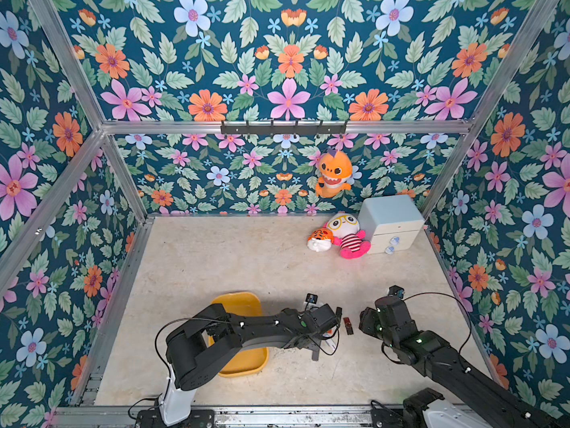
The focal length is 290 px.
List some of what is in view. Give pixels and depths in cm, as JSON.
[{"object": "white mini drawer cabinet", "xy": [389, 224], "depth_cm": 100.8}, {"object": "orange dinosaur plush toy", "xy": [335, 167], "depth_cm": 97.9}, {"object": "small tiger plush toy", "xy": [321, 238], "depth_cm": 107.6}, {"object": "white pink striped plush doll", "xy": [343, 228], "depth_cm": 109.9}]
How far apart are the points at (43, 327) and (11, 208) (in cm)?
30.7
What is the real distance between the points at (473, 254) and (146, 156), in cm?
117.7
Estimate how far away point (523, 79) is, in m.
0.783
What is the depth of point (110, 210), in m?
1.052
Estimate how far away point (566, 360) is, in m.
0.684
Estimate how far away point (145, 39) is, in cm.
77.2
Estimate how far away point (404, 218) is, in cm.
100.7
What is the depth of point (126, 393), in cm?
80.8
